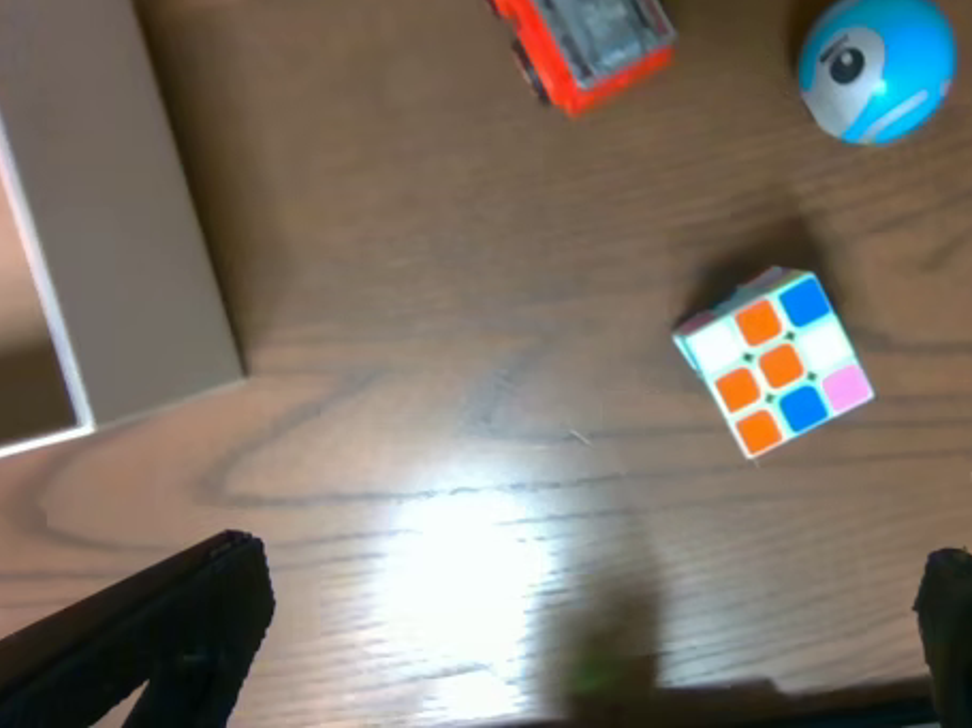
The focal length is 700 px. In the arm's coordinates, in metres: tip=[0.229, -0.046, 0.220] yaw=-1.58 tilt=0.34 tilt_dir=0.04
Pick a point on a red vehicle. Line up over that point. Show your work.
Red vehicle: at (582, 11)
Spot straight below the gripper: (598, 371)
Error right in the image ≈ -0.006 m
Error up in the image ≈ 0.136 m
Image right, in the arm's axes = (cos(yaw), sin(yaw)) = (cos(-1.58), sin(-1.58)) = (-0.009, -1.000)
Image up, in the arm's axes = (-sin(yaw), cos(yaw)) = (1.000, -0.009)
Move = error right · image right + error up · image up = -0.006 · (-0.009, -1.000) + 0.136 · (1.000, -0.009) = (0.136, 0.005) m
Target = tip + move = (0.229, -0.046) + (0.136, 0.005) = (0.365, -0.041) m
Distance to move = √(0.136² + 0.005²) = 0.136 m
Lined up already (within 0.02 m)? 0.136 ≥ 0.02, so no
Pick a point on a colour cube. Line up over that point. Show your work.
Colour cube: at (767, 346)
Spot straight below the gripper: (598, 371)
Error right in the image ≈ 0.066 m
Error up in the image ≈ 0.019 m
Image right, in the arm's axes = (cos(yaw), sin(yaw)) = (cos(-1.58), sin(-1.58)) = (-0.009, -1.000)
Image up, in the arm's axes = (-sin(yaw), cos(yaw)) = (1.000, -0.009)
Move = error right · image right + error up · image up = 0.066 · (-0.009, -1.000) + 0.019 · (1.000, -0.009) = (0.018, -0.066) m
Target = tip + move = (0.229, -0.046) + (0.018, -0.066) = (0.247, -0.112) m
Distance to move = √(0.018² + (-0.066)²) = 0.068 m
Lined up already (within 0.02 m)? 0.068 ≥ 0.02, so no
